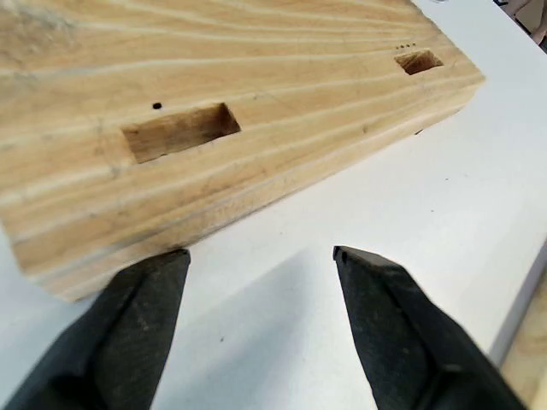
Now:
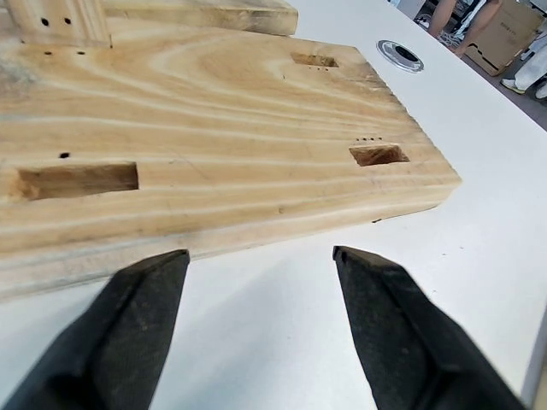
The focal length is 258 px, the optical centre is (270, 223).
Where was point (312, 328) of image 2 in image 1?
[309, 238]
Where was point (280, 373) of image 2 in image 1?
[275, 273]
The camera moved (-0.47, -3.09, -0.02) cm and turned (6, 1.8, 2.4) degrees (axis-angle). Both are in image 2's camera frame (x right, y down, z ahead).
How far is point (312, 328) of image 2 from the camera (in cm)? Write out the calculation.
In image 1: (309, 238)
Lens distortion: small
Corrected for the turn = (309, 238) rotated by (-6, -1.8, -2.4) degrees = (302, 264)
Shift in y = 264 - 328 = -64 px
Pixels from centre = 264 - 223 = 41 px
Depth = (focal length · move down - pixels from centre · move ahead) / shift = (258 · (-3.09) - 41 · (-0.02)) / (-64) = (-797.22 - (-0.82)) / (-64) = -796.4 / (-64) = 12.4 cm
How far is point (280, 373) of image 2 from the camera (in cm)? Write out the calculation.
In image 1: (275, 273)
Lens distortion: small
Corrected for the turn = (275, 273) rotated by (-6, -1.8, -2.4) degrees = (270, 302)
Shift in y = 302 - 373 = -71 px
Pixels from centre = 302 - 223 = 79 px
Depth = (focal length · move down - pixels from centre · move ahead) / shift = (258 · (-3.09) - 79 · (-0.02)) / (-71) = (-797.22 - (-1.58)) / (-71) = -795.64 / (-71) = 11.2 cm
